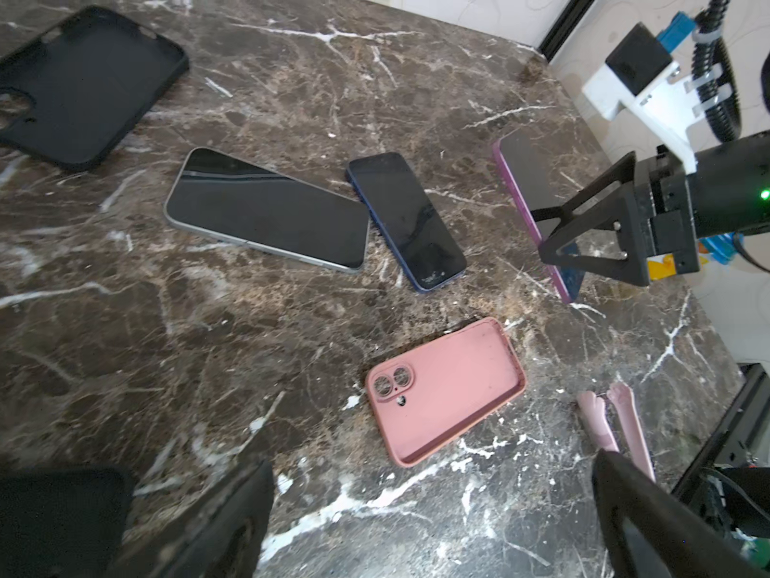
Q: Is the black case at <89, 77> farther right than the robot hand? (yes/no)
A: no
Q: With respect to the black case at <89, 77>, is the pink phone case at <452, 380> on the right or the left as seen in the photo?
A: right
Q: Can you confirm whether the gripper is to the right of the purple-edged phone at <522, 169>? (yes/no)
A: no
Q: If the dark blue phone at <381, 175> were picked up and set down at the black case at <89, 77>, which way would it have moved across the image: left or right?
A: left
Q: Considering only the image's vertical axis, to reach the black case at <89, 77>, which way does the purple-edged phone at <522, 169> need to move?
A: up
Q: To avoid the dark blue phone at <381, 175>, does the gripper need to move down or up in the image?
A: down
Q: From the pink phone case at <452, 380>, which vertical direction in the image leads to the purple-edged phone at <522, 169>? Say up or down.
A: up
